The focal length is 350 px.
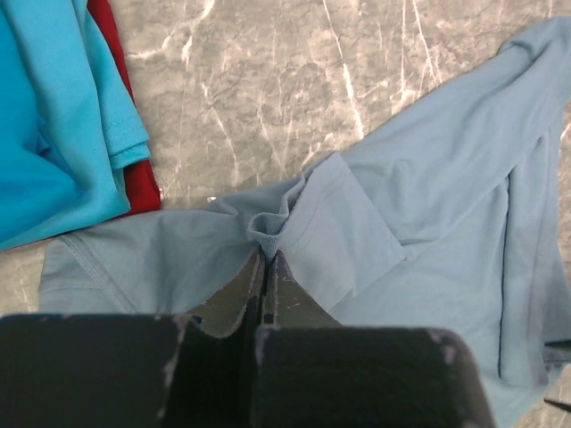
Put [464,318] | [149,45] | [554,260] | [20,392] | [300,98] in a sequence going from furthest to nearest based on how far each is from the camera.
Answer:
[554,260]
[464,318]
[300,98]
[149,45]
[20,392]

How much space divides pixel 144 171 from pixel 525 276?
0.415 m

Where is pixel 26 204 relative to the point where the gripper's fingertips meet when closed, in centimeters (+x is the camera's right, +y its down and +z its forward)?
(-12.3, -2.4, 2.3)

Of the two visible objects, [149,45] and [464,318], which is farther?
[464,318]

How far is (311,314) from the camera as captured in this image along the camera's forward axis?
0.081 metres

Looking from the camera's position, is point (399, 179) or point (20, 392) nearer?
point (20, 392)

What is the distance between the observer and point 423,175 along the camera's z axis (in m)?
0.348

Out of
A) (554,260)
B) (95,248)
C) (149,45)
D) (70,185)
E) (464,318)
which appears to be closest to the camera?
(70,185)

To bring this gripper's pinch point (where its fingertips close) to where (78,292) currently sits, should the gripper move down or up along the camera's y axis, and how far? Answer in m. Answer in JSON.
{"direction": "down", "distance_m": 0.034}

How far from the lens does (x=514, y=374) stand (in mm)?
385

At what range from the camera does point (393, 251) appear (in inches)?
12.45

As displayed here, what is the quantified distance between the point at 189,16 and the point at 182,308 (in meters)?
0.227

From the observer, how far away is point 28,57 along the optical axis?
184 millimetres

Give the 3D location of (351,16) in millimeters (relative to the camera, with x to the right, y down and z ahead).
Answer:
(63, -185, 320)

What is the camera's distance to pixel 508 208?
0.389m

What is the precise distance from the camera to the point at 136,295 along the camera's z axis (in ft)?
0.781

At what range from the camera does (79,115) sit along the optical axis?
196 mm

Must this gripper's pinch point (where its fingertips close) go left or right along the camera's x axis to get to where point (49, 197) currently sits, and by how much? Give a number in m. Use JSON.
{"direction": "left", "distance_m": 0.114}

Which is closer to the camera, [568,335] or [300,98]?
[300,98]

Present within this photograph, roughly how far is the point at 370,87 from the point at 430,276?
7.70 inches

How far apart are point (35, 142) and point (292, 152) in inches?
7.28

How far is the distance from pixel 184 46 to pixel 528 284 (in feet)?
1.429

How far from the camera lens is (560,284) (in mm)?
414

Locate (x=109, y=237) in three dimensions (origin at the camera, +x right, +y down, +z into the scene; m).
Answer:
(-0.118, 0.014, 0.234)

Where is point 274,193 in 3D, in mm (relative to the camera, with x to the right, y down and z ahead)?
(-8, -19, 282)

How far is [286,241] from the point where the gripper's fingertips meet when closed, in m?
0.043

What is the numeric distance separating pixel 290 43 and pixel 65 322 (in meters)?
0.312
